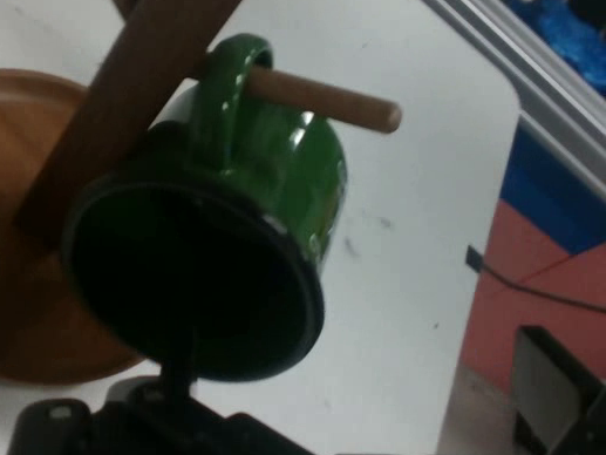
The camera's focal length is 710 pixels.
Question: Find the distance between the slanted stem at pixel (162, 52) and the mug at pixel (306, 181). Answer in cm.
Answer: 6.3 cm

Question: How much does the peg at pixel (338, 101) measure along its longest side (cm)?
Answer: 4.6 cm

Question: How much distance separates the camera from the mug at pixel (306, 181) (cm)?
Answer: 23.4 cm

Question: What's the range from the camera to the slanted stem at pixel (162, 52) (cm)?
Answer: 21.2 cm

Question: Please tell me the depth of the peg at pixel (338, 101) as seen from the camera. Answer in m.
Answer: 0.203 m

